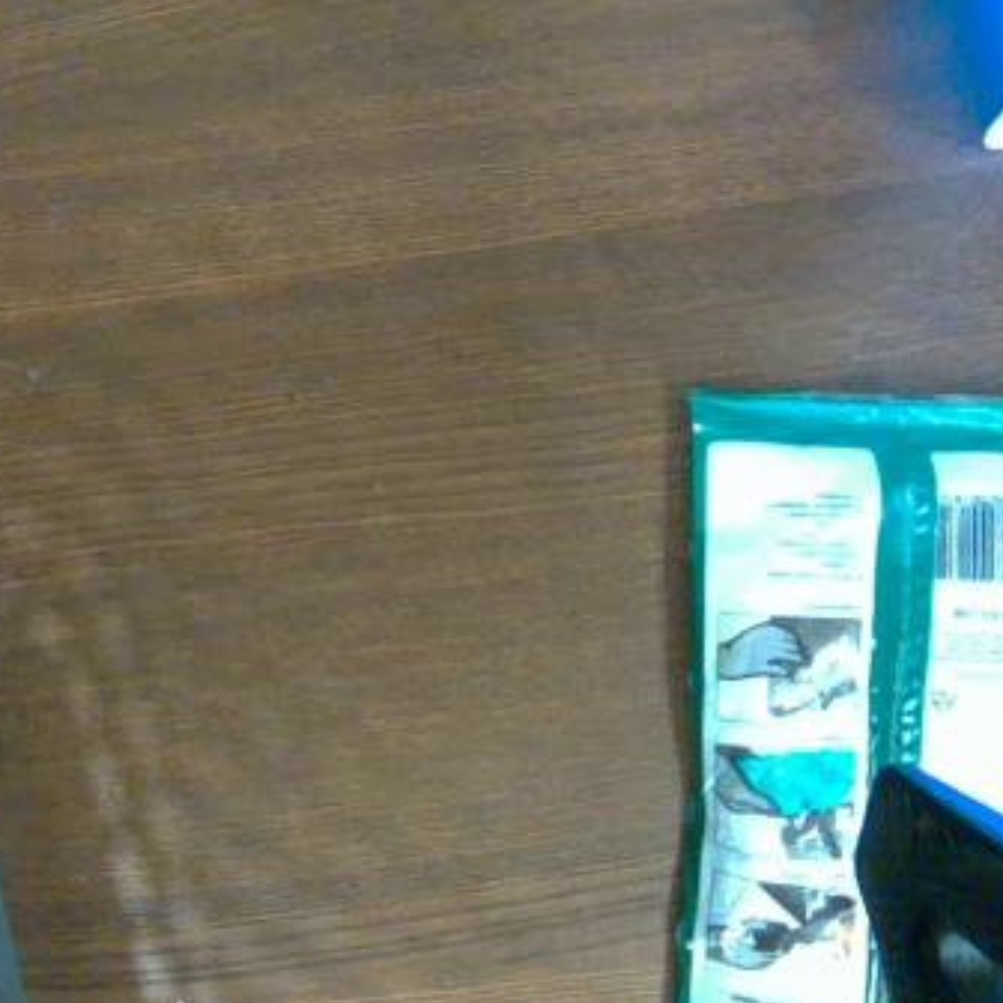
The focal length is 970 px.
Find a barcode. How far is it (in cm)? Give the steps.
Position in the image: (986, 532)
Opposite edges: (985, 500), (985, 580)
Apparent size = 580 - 500 = 80 px
Real size: about 2.9 cm
Distance from the camera = focal length * real size / apparent size = 970 * 2.9 / 80 = 35.2 cm
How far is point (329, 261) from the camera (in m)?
0.382
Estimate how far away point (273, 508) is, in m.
0.380
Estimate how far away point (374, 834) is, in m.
0.372
